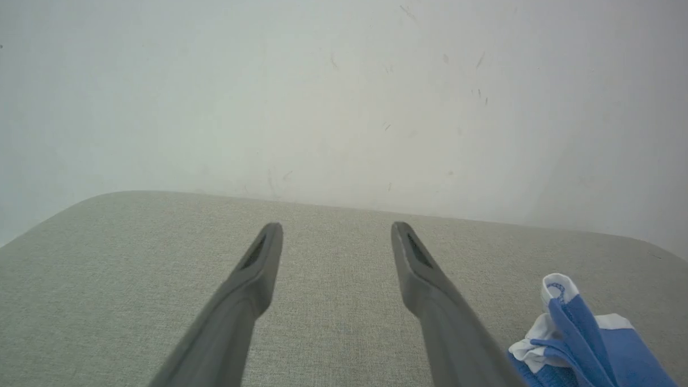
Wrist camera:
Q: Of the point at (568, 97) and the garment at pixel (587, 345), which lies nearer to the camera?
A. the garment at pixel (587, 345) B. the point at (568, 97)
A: A
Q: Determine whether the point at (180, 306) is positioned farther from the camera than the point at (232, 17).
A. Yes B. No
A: B
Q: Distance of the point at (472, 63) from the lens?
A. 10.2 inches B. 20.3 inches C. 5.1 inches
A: B
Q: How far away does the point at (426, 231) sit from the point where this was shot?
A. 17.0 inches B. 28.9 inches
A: A
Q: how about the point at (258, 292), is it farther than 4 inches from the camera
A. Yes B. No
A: B
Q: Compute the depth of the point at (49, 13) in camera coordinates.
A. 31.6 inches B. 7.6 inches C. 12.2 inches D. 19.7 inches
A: D
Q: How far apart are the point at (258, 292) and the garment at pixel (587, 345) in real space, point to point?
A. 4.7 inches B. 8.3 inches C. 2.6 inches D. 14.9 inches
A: B
